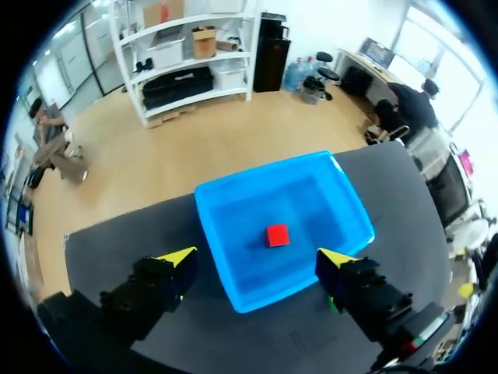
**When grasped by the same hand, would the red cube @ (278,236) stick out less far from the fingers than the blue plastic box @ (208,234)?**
yes

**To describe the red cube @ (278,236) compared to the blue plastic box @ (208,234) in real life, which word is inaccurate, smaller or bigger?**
bigger

